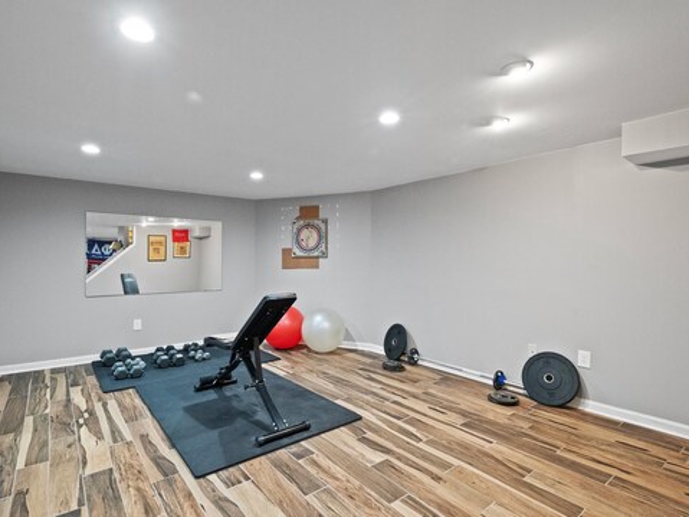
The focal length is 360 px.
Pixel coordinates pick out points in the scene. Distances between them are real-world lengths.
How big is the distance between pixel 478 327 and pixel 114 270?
4.34 metres

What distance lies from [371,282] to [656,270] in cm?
291

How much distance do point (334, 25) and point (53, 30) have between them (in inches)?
45.0

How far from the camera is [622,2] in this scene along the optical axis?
1366mm

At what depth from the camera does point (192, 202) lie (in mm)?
5052

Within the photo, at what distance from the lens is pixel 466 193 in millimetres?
3913

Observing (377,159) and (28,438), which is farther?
(377,159)

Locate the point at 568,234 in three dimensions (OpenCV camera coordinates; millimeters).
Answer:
(1909, -210, 3178)

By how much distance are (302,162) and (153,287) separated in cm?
279

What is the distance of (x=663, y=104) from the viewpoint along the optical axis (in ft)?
7.46

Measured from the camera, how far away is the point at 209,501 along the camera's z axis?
6.00 ft

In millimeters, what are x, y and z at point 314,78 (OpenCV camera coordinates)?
(-159, -929, 1871)

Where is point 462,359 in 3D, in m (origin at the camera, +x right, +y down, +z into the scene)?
(1.26, 1.08, 3.96)

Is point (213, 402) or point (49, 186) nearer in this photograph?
point (213, 402)

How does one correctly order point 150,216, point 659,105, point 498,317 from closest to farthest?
point 659,105, point 498,317, point 150,216

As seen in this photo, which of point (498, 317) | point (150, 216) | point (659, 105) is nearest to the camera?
point (659, 105)

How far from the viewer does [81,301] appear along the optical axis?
13.7ft

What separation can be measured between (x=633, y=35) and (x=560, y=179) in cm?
180

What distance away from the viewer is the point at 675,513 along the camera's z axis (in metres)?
1.87

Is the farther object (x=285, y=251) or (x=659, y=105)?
(x=285, y=251)

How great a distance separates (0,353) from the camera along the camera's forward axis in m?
3.69

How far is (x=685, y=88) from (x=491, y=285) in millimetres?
2079

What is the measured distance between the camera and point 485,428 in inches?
107
